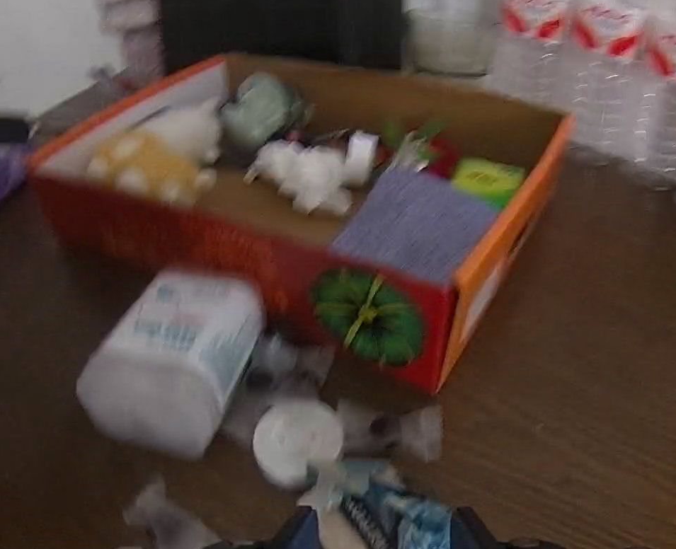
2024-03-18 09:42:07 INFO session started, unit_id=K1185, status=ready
(1) Estimate the distance from the camera to the spot at (271,76). (Unit: inches) A rough figure will do. Just the number.
Solution: 17
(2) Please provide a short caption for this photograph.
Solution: An open cardboard box of assorted small items sits on a dark wooden table.
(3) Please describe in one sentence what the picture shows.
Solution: The slightly blurred picture shows a dark wooden tabletop with an open red and orange cardboard box holding soft toys and other small items, a white container lying in front of it among small wrapped items, and clear bottles in the background.
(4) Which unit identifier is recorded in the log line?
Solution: K1185
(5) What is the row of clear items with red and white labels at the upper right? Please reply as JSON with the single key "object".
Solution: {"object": "plastic bottles"}
